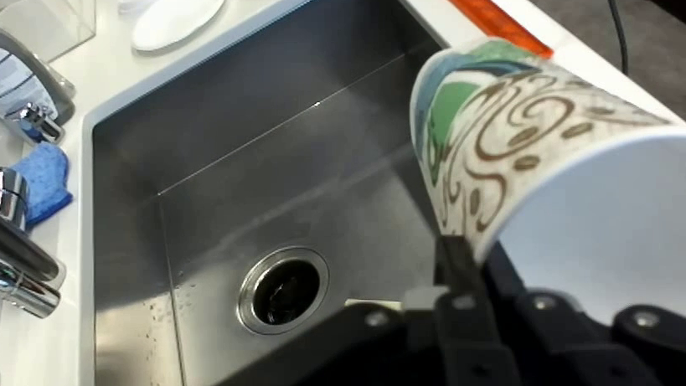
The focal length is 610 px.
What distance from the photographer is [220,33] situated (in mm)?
808

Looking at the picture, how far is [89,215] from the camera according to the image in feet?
2.241

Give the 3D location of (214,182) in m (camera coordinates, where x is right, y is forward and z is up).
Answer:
(-0.188, 0.906, 0.014)

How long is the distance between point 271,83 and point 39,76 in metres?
0.291

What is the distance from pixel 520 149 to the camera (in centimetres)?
15.2

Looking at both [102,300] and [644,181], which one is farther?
[102,300]

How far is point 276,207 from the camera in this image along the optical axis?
816mm

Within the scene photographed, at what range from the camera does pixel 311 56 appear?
862 millimetres

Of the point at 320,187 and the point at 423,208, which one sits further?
the point at 320,187

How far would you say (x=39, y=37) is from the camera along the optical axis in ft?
3.127

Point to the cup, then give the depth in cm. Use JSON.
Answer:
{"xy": [535, 130], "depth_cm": 15.3}

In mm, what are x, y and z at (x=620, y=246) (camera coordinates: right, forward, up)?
(87, 191, -17)

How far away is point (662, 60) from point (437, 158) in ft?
5.368

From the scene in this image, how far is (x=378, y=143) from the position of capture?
807mm

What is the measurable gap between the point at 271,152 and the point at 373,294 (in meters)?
0.315

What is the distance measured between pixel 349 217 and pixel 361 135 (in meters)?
0.139

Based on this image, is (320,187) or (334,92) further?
(334,92)

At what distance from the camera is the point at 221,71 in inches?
32.92
